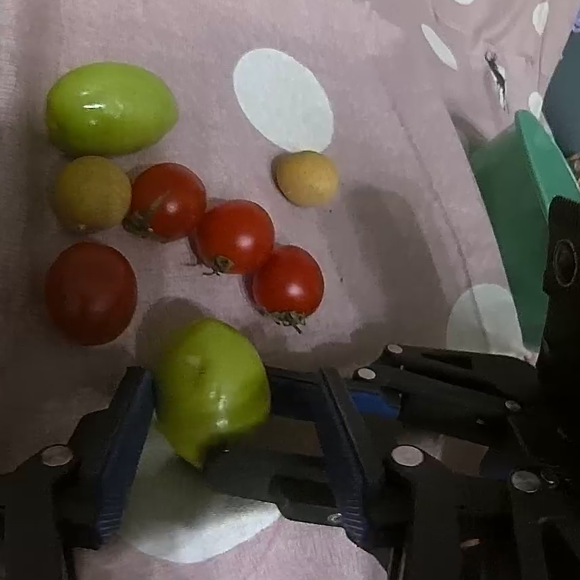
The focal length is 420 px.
**In an upside-down mirrored copy of this picture, flipped only top to bottom, which half holds the green fruit near x=109, y=108: right or left?**
left

**If the small tan fruit near x=307, y=178 and the green fruit near x=109, y=108 were towed in a line straight toward the camera, would the small tan fruit near x=307, y=178 be in front?**
no

**Cutting a taut straight cable from the camera to each object, which object, the small tan fruit near x=307, y=178 or the green fruit near x=109, y=108, gets the shorter cable?**
the green fruit

**Suppose the picture is spun 180°: on which side of the green fruit near x=109, y=108 does the small tan fruit near x=307, y=178 land, left or right?**
left

